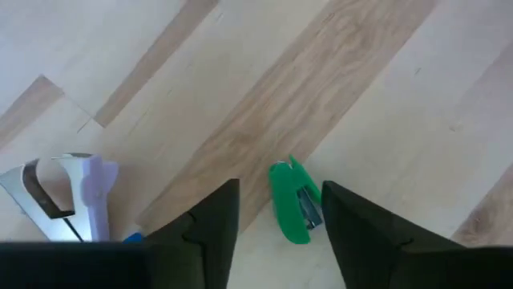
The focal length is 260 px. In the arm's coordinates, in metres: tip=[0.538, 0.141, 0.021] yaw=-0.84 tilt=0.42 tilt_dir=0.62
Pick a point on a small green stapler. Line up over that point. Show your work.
Small green stapler: pixel (292, 201)
Going straight down, the gripper lands at: (274, 184)
Error right in the image ≈ 0.010 m
Error up in the image ≈ -0.009 m
Image right, in the arm's axes = (cos(yaw), sin(yaw)) = (cos(-0.84), sin(-0.84)) = (0.667, -0.745)
Image up, in the arm's axes = (-sin(yaw), cos(yaw)) = (0.745, 0.667)
Move = error right × image right + error up × image up = 0.010 × (0.667, -0.745) + (-0.009) × (0.745, 0.667) = (0.000, -0.013) m
Goal = tip + move = (0.538, 0.141) + (0.000, -0.013) = (0.538, 0.128) m
Length of the move = √(0.000² + (-0.013)²) = 0.013 m
Lined up before moving (within 0.02 m)? 0.013 < 0.02, so yes
